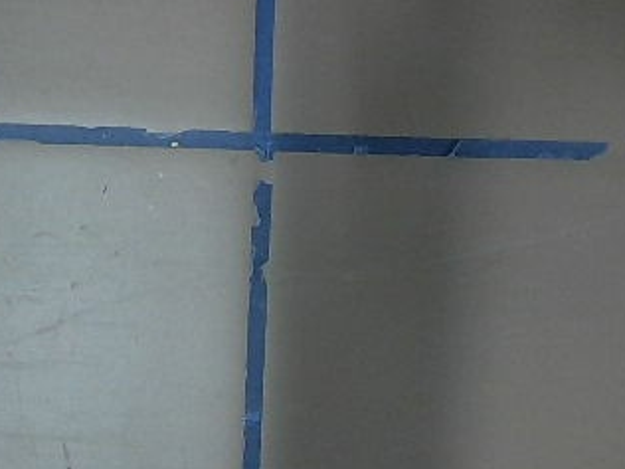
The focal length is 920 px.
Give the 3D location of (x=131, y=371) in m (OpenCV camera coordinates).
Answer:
(-0.101, 0.076, 0.508)

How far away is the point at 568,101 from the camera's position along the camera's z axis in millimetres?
501

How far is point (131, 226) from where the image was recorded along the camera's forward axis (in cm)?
49.2

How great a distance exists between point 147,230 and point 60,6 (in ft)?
0.417

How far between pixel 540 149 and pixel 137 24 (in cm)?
22.6

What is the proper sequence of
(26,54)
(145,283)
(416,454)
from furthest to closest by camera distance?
1. (416,454)
2. (145,283)
3. (26,54)

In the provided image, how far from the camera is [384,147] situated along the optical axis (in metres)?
0.496

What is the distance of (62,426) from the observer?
1.675 feet

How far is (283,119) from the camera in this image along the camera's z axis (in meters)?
0.488

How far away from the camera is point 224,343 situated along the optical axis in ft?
1.674

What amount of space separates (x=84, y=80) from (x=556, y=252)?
273 mm

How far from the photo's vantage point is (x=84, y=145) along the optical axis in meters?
0.481

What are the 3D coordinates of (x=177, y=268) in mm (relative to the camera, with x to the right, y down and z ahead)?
(-74, 18, 499)

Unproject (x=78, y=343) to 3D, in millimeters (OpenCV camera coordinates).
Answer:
(-130, 60, 502)

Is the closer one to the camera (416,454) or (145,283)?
(145,283)

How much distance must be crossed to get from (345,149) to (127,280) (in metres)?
0.138

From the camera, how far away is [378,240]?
50.7cm

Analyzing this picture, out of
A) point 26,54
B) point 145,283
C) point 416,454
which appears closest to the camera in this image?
point 26,54

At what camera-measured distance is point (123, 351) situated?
50.5 centimetres

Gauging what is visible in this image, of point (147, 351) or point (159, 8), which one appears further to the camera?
point (147, 351)

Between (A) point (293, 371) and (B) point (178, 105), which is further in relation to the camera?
(A) point (293, 371)

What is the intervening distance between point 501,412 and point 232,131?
8.63 inches

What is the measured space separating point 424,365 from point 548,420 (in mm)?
79
